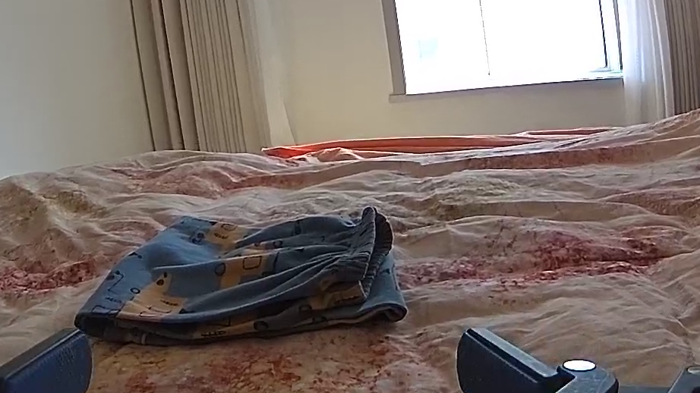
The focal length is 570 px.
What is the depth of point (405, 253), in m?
0.509
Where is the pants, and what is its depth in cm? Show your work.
Pixel: (244, 281)
Edge pixels: (96, 289), (393, 262)
Size in pixels = √((393 − 96)² + (289 − 262)²) = 298 px
Actual size ≈ 22.9 cm
Depth = focal length × actual size / size in pixels = 570 × 22.9 / 298 = 43.8 cm
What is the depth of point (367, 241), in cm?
40.5
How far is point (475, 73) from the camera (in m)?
3.287
